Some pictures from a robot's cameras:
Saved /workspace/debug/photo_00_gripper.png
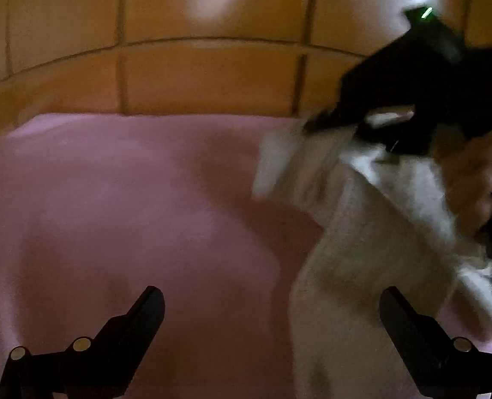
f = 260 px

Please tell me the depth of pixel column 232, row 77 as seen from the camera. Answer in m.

Roughly 0.454 meters.

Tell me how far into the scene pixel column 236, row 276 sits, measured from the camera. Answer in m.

The camera is 0.202 meters from pixel column 236, row 276.

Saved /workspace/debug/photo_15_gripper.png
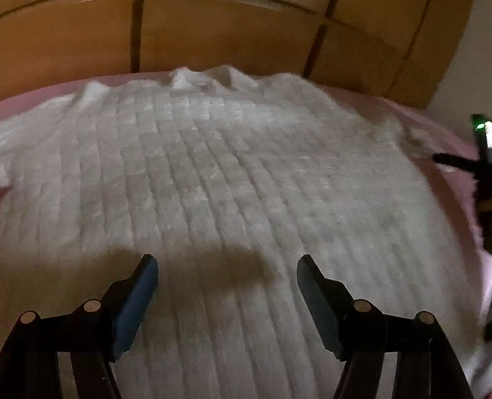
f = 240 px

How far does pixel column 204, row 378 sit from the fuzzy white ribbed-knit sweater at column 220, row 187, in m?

The distance is about 0.129 meters.

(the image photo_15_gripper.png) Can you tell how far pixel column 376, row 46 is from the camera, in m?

I'd estimate 0.496 meters.

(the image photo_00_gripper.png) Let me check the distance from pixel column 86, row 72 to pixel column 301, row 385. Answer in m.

approx 0.595 meters

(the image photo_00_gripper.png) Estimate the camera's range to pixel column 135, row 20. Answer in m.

Pixel column 135, row 20 sits about 0.370 meters away.

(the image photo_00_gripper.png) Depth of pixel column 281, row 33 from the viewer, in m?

The depth is 0.399 meters.

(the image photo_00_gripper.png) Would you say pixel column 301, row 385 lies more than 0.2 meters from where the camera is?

nope

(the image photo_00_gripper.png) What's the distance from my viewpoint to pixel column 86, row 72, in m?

Estimated at 0.419 meters.

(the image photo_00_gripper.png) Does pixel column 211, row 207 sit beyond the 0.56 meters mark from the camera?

nope

